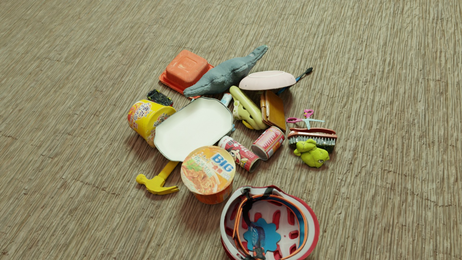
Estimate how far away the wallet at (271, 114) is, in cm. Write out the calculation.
Edges: (263, 90), (284, 132)
Physical size across the line of sight ≈ 15.2 cm
Size in pixels = √((284 − 263)² + (132 − 90)²) = 47 px
Focal length ≈ 330 px
Distance = focal length × physical size ÷ size in pixels = 330 × 15.2 ÷ 47 = 106.7 cm
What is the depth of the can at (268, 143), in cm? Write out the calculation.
Edges: (280, 129), (256, 155)
Physical size across the line of sight ≈ 10.7 cm
Size in pixels = √((280 − 256)² + (155 − 129)²) = 35 px
Distance = focal length × physical size ÷ size in pixels = 330 × 10.7 ÷ 35 = 100.9 cm
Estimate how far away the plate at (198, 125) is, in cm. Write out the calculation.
Edges: (159, 151), (227, 107)
Physical size across the line of sight ≈ 25.6 cm
Size in pixels = √((227 − 159)² + (151 − 107)²) = 81 px
Distance = focal length × physical size ÷ size in pixels = 330 × 25.6 ÷ 81 = 104.3 cm
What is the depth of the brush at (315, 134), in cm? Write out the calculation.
Edges: (287, 136), (336, 141)
Physical size across the line of sight ≈ 15.2 cm
Size in pixels = √((336 − 287)² + (141 − 136)²) = 49 px
Distance = focal length × physical size ÷ size in pixels = 330 × 15.2 ÷ 49 = 102.4 cm
